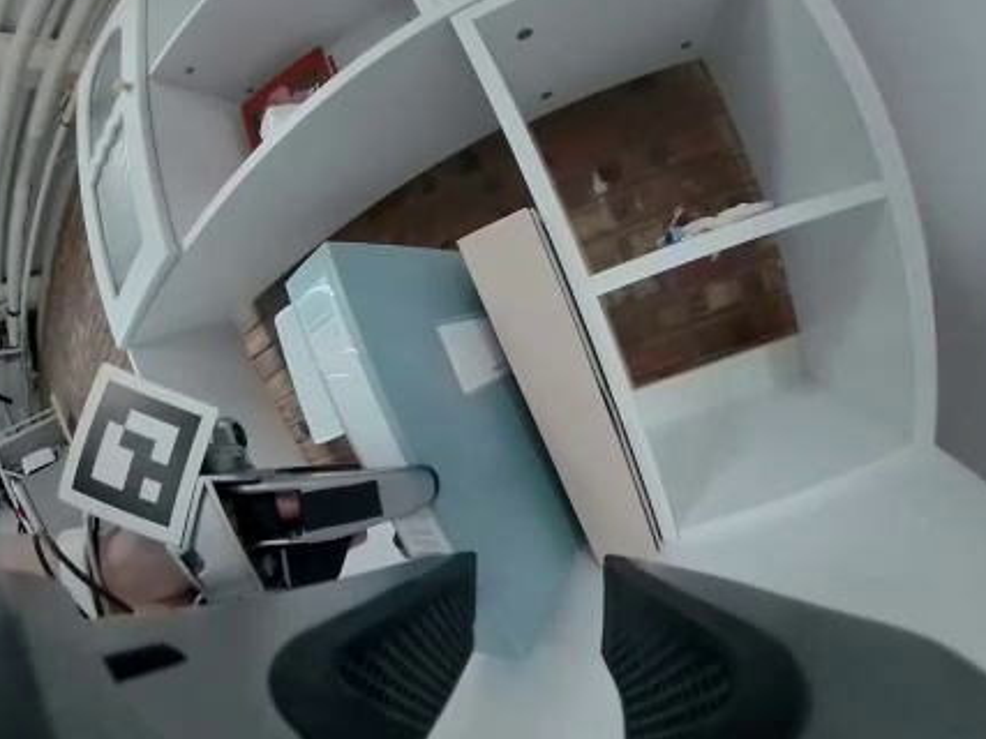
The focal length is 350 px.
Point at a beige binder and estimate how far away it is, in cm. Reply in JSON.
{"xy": [546, 375], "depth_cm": 26.2}
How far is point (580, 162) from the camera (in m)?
0.481
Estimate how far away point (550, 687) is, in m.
0.220
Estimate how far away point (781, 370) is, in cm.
45.4
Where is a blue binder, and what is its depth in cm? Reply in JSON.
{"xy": [432, 400], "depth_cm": 22.7}
